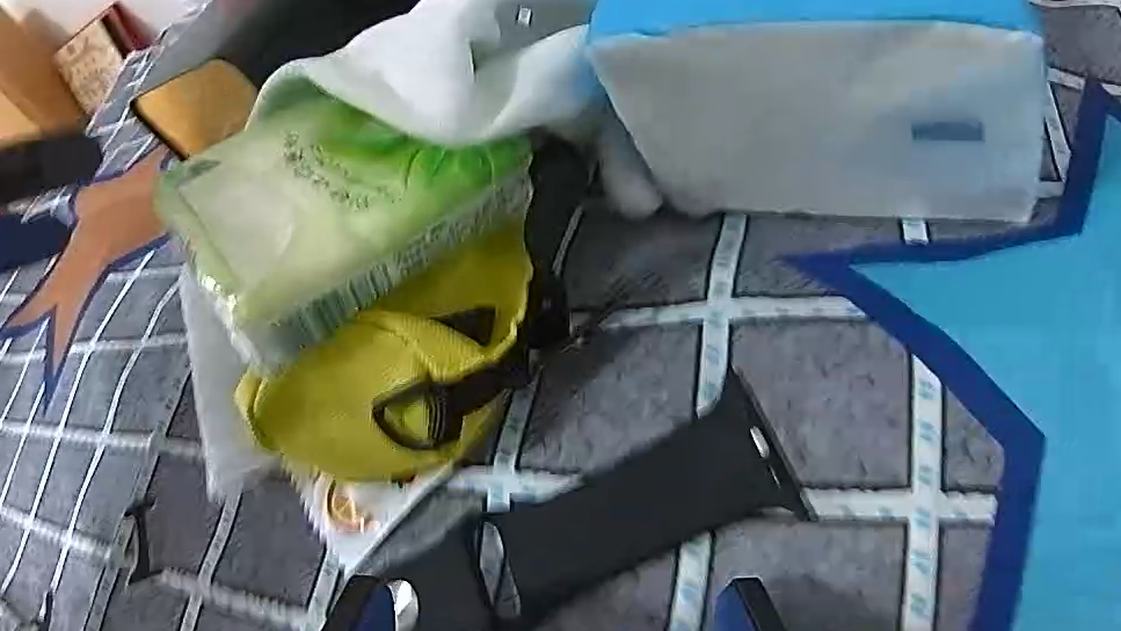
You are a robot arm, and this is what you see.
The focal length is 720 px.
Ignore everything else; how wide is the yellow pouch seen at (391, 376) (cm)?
3.9 cm
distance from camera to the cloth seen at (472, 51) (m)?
0.139 m
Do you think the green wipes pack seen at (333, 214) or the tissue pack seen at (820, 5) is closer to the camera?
the tissue pack
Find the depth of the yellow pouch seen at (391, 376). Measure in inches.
5.4 in
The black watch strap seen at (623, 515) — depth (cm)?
13.8 cm
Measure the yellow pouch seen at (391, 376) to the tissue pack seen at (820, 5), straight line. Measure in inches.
4.2 in
